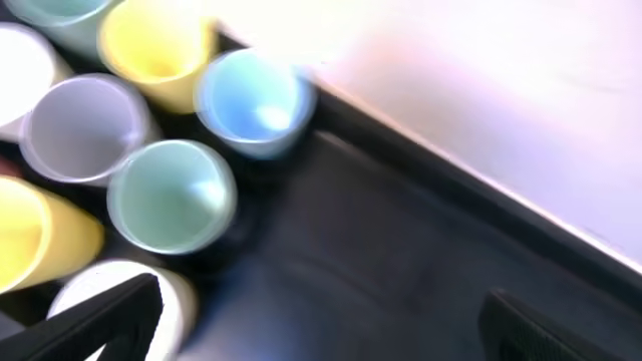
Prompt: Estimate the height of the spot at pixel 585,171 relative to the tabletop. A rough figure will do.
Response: It's 36 mm up.

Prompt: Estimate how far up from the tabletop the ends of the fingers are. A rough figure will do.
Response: The tips are 206 mm up.

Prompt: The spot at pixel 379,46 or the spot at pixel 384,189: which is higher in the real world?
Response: It's the spot at pixel 379,46.

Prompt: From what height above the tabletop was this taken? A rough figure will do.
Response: The camera is at 308 mm.

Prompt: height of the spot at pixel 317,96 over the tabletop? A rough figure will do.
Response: It's 41 mm up.

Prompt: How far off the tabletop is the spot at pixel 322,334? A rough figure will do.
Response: Its height is 0 mm.

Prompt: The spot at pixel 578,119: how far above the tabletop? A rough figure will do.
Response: Its height is 30 mm.

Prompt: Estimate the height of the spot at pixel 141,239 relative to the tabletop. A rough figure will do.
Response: Its height is 88 mm.

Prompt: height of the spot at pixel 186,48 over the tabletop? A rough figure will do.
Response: Its height is 67 mm.

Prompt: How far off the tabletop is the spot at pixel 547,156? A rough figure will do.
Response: Its height is 34 mm.

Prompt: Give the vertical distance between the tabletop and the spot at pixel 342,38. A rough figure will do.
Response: It's 26 mm up.

